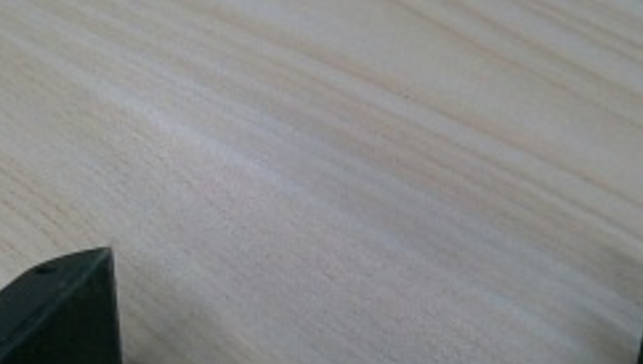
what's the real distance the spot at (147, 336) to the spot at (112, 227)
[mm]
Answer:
~24 millimeters
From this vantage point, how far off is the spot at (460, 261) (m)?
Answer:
~0.109 meters
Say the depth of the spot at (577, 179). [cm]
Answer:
~11.9 centimeters
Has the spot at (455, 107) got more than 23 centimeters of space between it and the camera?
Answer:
no
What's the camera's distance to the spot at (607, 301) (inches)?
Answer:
~4.1 inches
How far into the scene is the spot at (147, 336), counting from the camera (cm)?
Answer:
~10.1 centimeters
